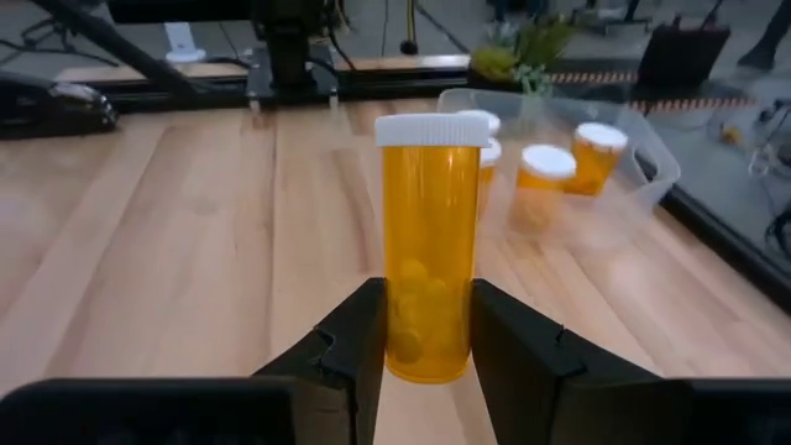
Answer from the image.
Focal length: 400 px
(1) Would an on-camera flash light the round white cap at pixel (602, 135) more strongly than the orange medicine bottle at pixel (429, 142)?
Solution: No.
(2) Suppose the frame were flipped horizontally; would the round white cap at pixel (602, 135) then be leftward of the orange medicine bottle at pixel (429, 142)?
Solution: Yes.
(3) Suppose a pointer is wrongly resting on the orange medicine bottle at pixel (429, 142) instead of the round white cap at pixel (602, 135). To fix it, should it slide right or left in the picture?
Solution: Right.
